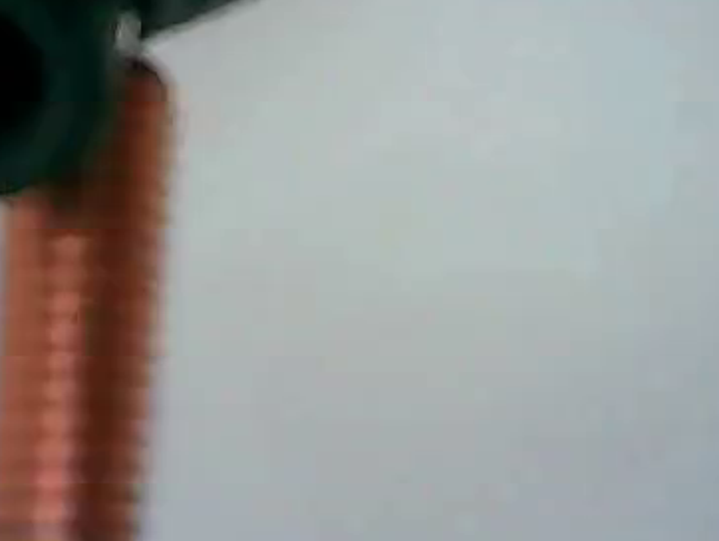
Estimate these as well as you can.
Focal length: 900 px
The range from the camera to pixel [408, 406] is 23.9 cm.
Pixel [225, 416] sits 23.3 cm from the camera.
From the lens, pixel [481, 510] is about 22.0 cm away.
The range from the camera to pixel [451, 380] is 24.5 cm.
Seen from the camera, pixel [316, 450] lies at a depth of 22.8 cm.
The segment joining pixel [481, 510] and pixel [610, 412] has a length of 4.6 cm.
The distance between the lens and pixel [610, 412] is 24.0 cm.
